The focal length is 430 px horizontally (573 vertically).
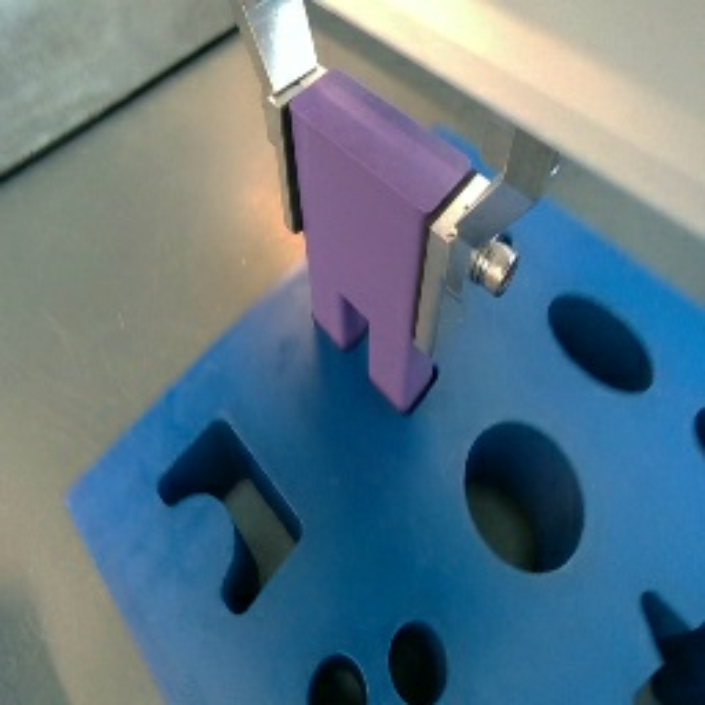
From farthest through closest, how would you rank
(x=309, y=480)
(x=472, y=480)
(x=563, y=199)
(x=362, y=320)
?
(x=563, y=199) → (x=472, y=480) → (x=362, y=320) → (x=309, y=480)

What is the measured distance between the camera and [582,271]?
0.200 meters

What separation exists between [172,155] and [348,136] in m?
0.243

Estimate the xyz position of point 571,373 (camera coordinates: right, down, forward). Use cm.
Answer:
(9.4, 0.6, 17.7)

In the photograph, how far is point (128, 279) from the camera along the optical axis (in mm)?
264

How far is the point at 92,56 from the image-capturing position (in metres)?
0.337

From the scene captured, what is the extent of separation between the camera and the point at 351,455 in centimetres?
16.2

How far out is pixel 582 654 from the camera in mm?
135

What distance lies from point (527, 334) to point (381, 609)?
4.19 inches

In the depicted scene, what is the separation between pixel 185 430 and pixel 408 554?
0.299 feet

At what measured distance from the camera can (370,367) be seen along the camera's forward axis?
16.8 cm

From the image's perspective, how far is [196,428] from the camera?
0.548 feet

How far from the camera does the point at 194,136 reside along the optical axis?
323mm

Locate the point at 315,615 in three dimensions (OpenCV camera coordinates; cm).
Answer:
(-0.9, 6.4, 13.8)

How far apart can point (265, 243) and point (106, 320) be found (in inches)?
3.96

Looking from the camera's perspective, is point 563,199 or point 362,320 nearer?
point 362,320

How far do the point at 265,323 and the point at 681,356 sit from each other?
7.00 inches

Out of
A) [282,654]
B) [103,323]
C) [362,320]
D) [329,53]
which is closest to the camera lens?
[282,654]

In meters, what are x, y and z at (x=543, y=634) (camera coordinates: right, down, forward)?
(0.064, 0.068, 0.137)

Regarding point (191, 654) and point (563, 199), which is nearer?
point (191, 654)

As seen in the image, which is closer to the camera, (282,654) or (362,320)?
(282,654)

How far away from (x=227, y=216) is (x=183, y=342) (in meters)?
0.078

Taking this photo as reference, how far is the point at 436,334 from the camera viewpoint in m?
0.127
